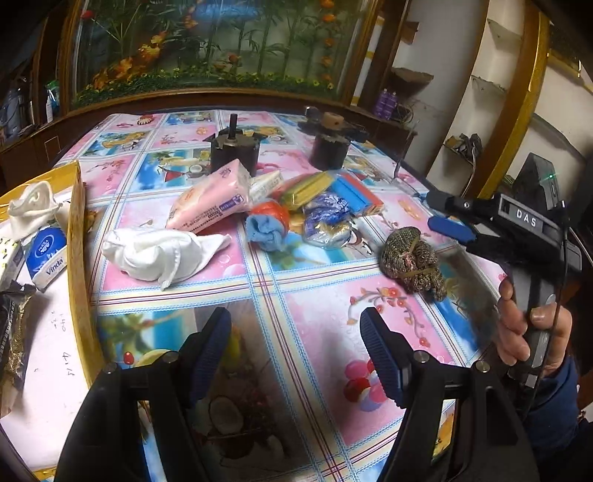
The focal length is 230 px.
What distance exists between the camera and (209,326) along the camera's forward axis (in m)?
0.10

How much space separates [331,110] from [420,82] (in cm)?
80.5

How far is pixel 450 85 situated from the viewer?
40.14 inches

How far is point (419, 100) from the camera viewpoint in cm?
132.2

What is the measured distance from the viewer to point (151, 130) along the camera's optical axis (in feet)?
1.24

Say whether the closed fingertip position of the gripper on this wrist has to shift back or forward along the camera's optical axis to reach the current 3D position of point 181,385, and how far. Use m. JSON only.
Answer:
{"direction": "back", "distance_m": 0.067}

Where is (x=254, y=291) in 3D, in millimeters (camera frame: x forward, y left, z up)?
(173, 32, -33)

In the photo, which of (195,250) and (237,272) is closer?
(195,250)

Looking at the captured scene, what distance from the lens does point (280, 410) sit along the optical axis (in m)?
0.11

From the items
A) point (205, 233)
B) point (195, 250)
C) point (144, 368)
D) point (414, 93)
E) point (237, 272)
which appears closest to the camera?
point (144, 368)

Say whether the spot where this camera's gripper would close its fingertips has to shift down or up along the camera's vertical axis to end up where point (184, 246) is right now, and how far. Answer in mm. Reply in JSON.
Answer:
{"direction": "up", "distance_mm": 37}

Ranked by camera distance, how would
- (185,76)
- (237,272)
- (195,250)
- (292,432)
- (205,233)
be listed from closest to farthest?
(292,432)
(195,250)
(237,272)
(205,233)
(185,76)

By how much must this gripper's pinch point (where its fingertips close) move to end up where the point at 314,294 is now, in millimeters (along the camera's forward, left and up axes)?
(53, -15, -2)

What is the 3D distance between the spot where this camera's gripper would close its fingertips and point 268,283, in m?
0.06

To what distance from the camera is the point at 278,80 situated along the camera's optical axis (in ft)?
3.68

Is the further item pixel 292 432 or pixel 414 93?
pixel 414 93

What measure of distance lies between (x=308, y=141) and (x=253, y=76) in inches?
40.34

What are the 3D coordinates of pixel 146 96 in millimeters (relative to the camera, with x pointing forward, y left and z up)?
(815, 799, 817)

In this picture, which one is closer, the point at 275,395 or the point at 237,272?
the point at 275,395

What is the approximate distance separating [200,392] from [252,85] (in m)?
1.45

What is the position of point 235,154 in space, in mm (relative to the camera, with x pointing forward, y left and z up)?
(229, 66, 104)

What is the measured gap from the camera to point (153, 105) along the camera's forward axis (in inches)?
34.40

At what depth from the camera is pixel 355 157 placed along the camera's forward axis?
1.493 ft

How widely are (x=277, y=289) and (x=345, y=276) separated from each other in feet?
0.22

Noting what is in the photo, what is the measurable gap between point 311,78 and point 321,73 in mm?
78

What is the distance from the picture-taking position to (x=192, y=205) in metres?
0.17

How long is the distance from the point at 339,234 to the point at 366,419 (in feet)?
0.55
